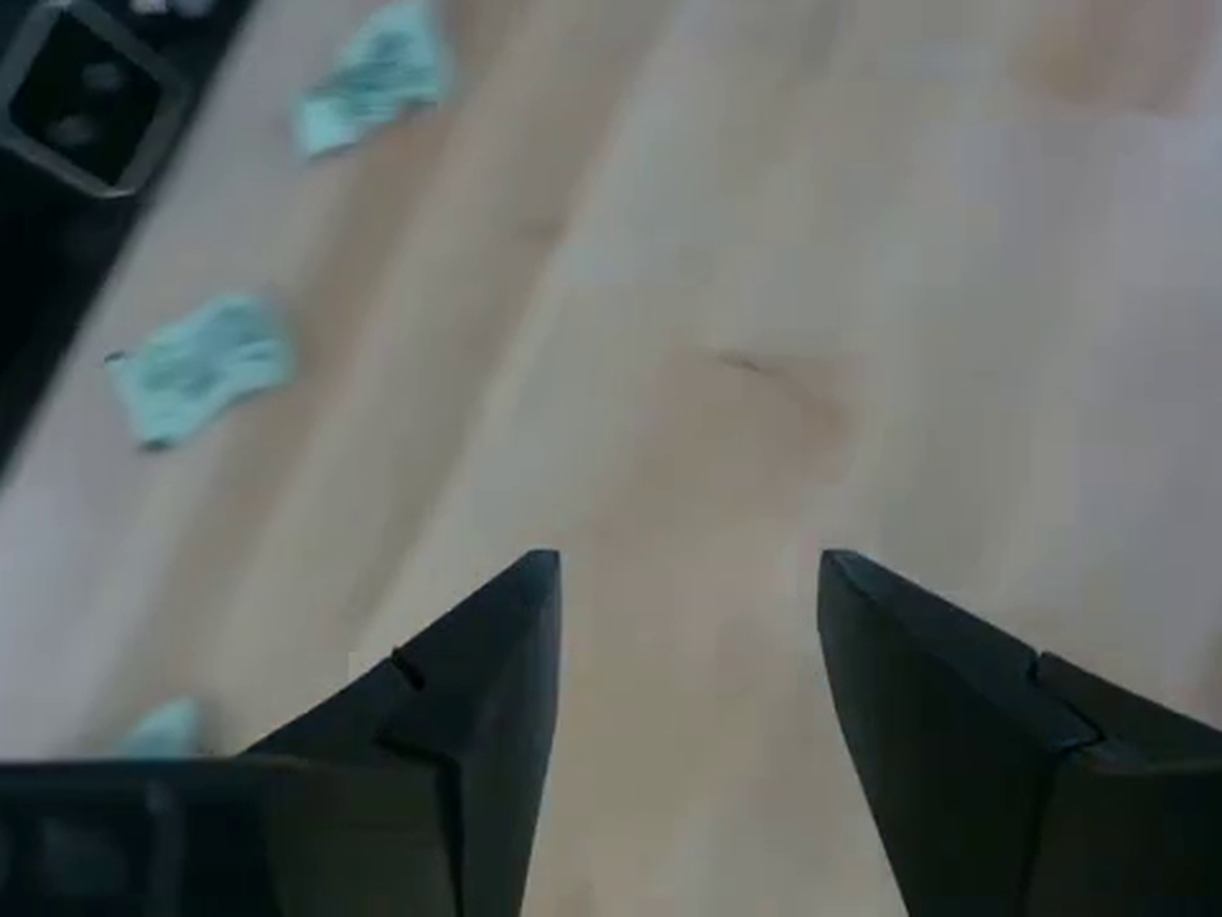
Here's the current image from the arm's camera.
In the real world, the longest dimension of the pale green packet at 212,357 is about 5.4 centimeters.
